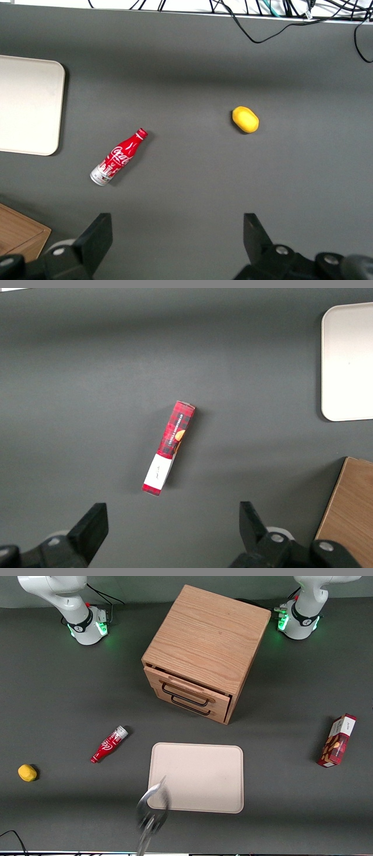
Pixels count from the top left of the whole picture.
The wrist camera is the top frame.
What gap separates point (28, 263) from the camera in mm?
102

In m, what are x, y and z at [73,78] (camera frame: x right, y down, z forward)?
(-0.333, -0.178, 0.640)

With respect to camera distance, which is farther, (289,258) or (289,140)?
(289,140)

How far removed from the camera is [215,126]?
0.644 meters

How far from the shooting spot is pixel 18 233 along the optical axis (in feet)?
1.919

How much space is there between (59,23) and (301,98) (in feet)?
2.401

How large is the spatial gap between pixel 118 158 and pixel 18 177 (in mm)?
314

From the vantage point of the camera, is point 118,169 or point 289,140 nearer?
point 118,169

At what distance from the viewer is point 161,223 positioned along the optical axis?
25.30 inches

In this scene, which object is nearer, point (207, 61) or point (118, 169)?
point (118, 169)

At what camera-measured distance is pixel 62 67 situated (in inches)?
25.17

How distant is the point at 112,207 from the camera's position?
641mm

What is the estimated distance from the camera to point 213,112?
25.35 inches

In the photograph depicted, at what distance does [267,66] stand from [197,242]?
548mm

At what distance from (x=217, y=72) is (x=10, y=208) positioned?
2.338 feet

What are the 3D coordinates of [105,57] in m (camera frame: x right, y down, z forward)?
(-0.240, -0.239, 0.643)

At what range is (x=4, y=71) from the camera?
2.095 feet
